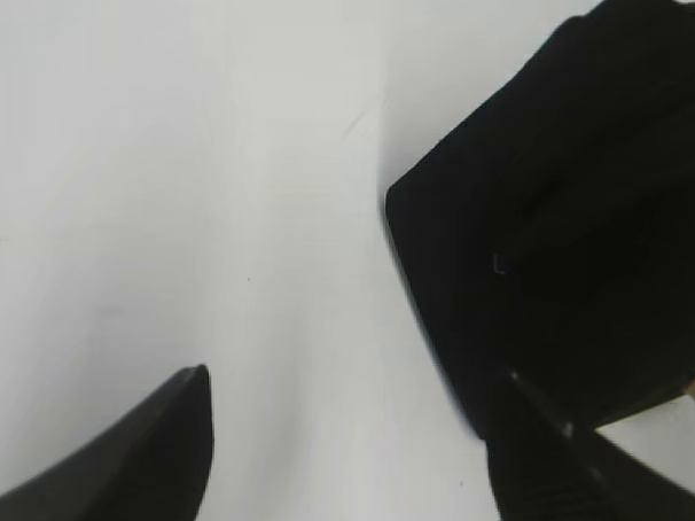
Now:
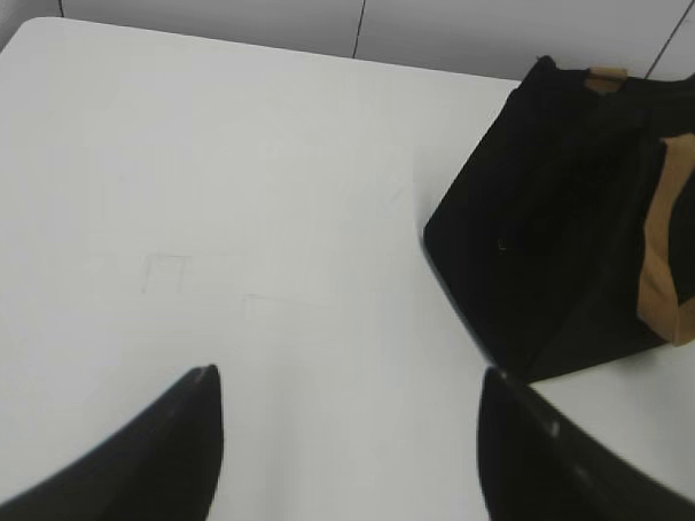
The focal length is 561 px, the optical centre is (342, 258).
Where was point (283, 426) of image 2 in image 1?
hidden
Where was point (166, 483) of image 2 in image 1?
on the gripper
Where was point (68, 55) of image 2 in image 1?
out of view
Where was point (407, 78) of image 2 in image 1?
out of view
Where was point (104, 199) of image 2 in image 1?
out of view
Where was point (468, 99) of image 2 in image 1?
out of view
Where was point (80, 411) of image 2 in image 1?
out of view
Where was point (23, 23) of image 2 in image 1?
out of view
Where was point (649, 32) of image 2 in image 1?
out of view
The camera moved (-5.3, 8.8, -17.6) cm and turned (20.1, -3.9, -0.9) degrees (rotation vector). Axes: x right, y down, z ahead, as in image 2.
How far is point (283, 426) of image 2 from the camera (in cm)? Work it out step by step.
Same point in image 1: hidden, so can't triangulate
Depth ~ 39.3 cm
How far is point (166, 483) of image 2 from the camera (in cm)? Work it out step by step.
Same point in image 1: it moves with the camera, so can't triangulate
Depth ~ 8.7 cm
